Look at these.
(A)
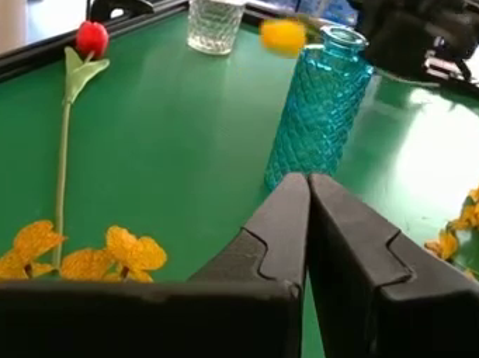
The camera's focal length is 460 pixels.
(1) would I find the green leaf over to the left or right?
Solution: Left.
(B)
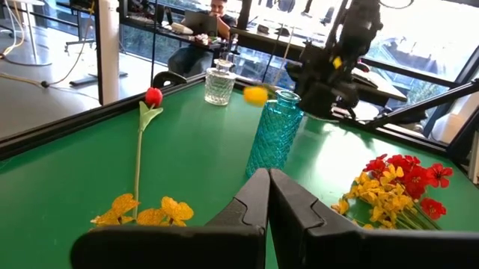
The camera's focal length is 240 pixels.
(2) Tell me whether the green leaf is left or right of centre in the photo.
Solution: Left.
